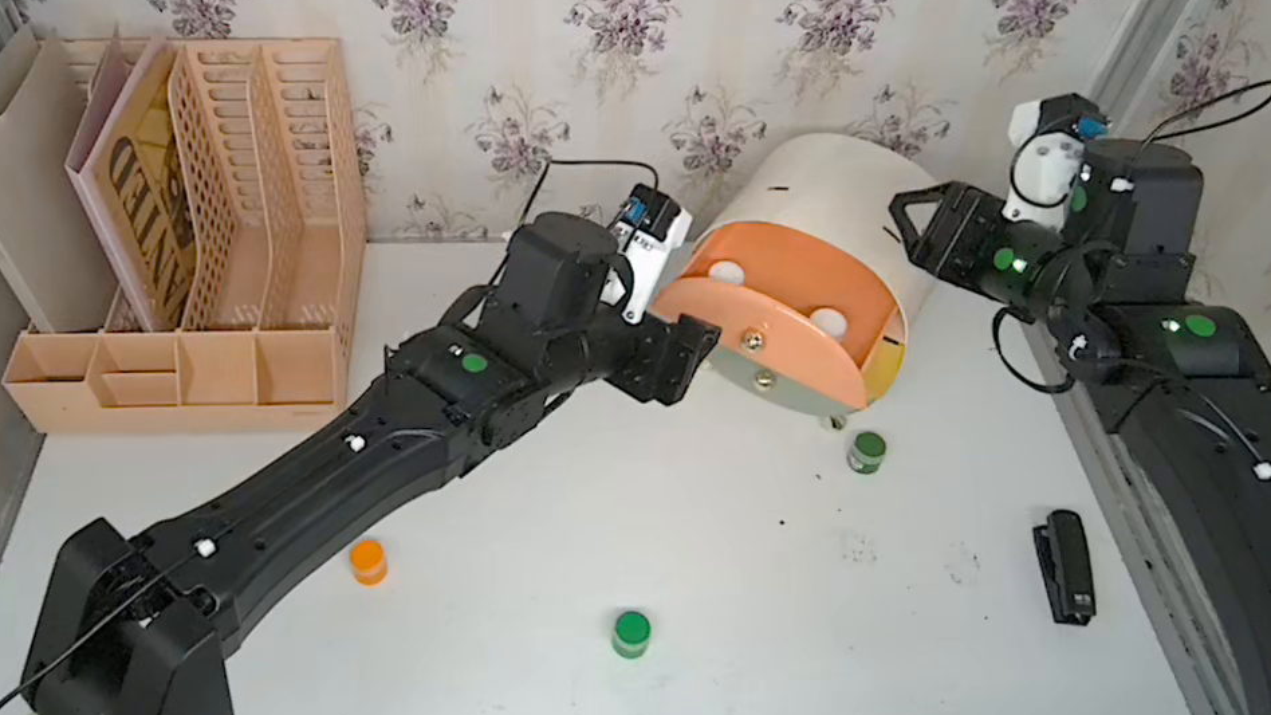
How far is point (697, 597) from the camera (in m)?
0.927
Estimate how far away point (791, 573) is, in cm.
96.6
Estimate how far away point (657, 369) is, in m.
0.700
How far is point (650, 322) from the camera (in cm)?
69.5
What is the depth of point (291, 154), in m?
1.151
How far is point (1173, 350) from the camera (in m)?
0.527
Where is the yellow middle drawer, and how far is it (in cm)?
(888, 361), 91.7 cm
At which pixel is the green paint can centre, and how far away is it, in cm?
(633, 628), 87.6 cm
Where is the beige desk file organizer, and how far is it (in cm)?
(235, 219), 121.7 cm
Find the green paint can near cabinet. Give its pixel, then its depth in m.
(864, 458), 1.001 m
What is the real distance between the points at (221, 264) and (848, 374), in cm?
73.0
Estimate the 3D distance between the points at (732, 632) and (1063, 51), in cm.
72.6
